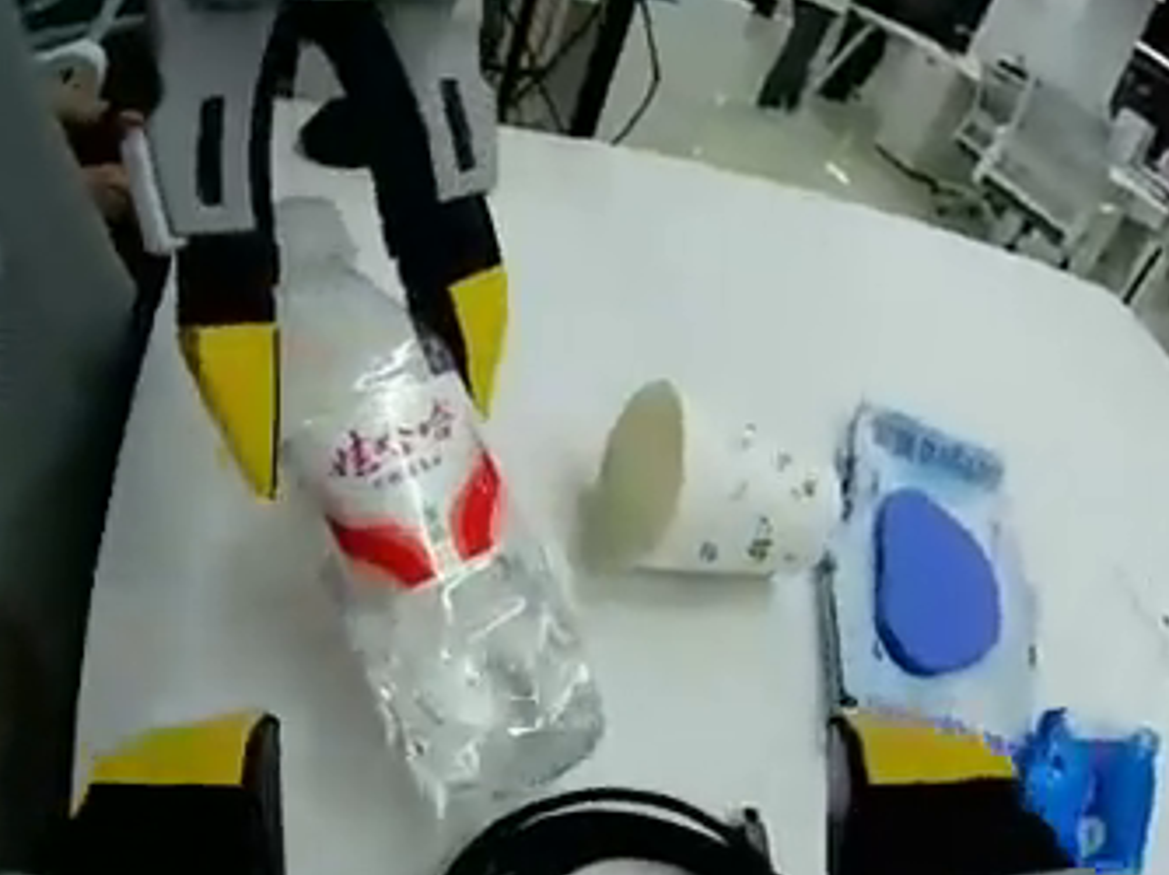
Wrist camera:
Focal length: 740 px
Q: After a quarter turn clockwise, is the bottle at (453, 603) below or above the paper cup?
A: above
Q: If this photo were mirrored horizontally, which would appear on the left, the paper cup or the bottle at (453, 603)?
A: the paper cup
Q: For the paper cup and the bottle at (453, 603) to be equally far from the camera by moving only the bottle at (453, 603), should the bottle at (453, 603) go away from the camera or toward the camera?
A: away from the camera
